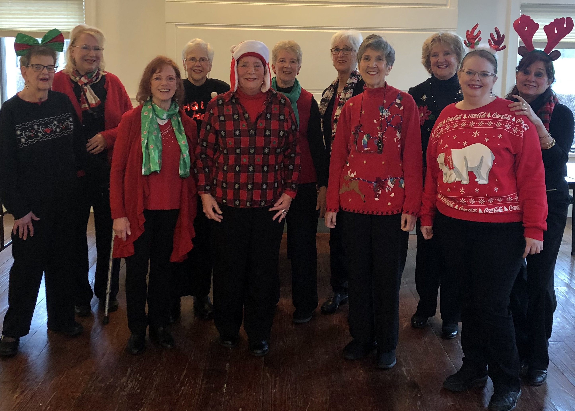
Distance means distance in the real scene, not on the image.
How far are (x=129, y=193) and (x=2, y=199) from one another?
0.60m

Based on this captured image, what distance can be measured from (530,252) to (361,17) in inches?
134

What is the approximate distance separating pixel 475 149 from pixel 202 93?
4.93 feet

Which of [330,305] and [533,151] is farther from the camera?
[330,305]

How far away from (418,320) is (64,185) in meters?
1.97

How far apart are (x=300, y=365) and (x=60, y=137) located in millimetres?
1576

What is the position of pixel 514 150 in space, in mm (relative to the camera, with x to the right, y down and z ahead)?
(832, -203, 1729)

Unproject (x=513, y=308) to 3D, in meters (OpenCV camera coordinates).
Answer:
(1.01, 0.46, 2.10)

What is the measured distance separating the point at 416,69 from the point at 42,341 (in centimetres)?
386

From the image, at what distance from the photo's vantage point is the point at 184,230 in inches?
88.1

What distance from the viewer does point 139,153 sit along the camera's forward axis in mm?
2125

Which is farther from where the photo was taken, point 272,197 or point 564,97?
point 564,97

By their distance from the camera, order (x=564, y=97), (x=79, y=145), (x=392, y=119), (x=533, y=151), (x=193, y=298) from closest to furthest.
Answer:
(x=533, y=151) < (x=392, y=119) < (x=79, y=145) < (x=193, y=298) < (x=564, y=97)

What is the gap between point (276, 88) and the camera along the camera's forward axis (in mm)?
2439

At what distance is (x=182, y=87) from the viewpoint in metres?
2.27

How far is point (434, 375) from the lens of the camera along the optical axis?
6.96 ft

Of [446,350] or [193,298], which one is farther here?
[193,298]

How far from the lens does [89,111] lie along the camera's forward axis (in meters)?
2.54

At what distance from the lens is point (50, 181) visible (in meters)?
2.24

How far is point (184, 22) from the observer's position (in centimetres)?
441

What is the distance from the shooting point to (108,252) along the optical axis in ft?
9.04

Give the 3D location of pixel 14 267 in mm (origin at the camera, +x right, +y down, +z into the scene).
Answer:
(-1295, 294, 2242)

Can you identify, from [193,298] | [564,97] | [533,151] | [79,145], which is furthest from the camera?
[564,97]
